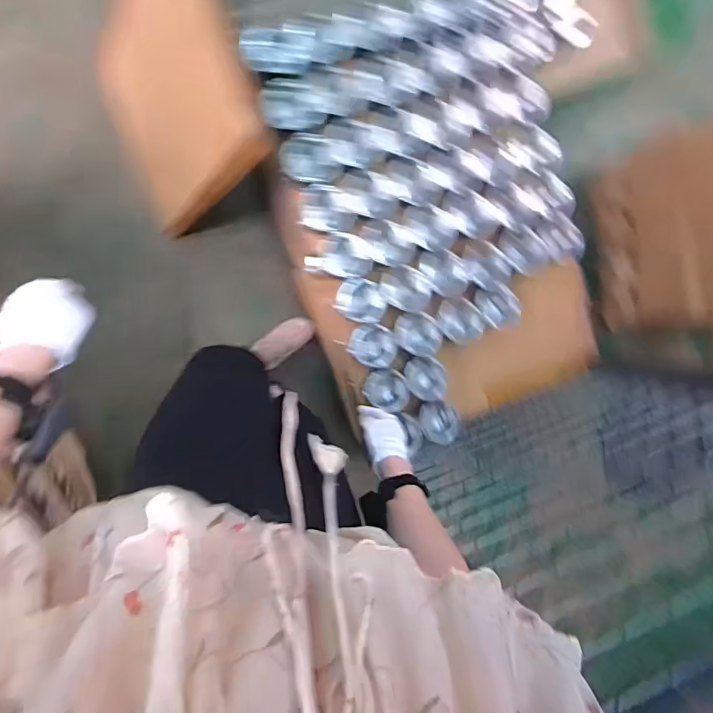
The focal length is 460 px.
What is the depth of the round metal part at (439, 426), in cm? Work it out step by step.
Endpoints: (439, 401), (440, 445)
Real size ≈ 10.7 cm
Size in the image = √((440 − 439)² + (445 − 401)²) = 44 px
Distance = focal length × real size ÷ size in the image = 460 × 10.7 ÷ 44 = 111.9 cm
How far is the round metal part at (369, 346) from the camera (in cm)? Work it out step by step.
Endpoints: (347, 347), (398, 347)
Real size ≈ 12.3 cm
Size in the image = 398 − 347 = 51 px
Distance = focal length × real size ÷ size in the image = 460 × 12.3 ÷ 51 = 110.9 cm
